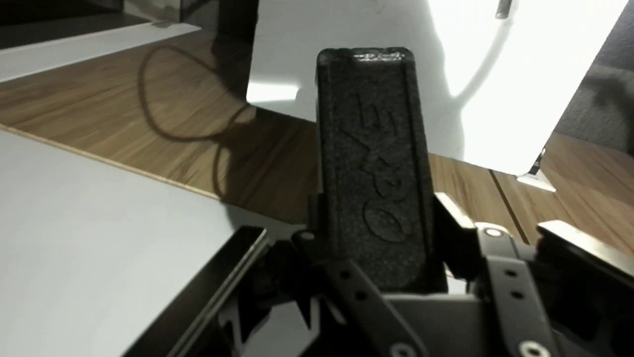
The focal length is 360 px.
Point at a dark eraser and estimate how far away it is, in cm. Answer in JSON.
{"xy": [373, 129], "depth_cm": 16.0}
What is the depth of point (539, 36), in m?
0.309
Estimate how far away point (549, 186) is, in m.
0.799
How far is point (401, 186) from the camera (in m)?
0.153
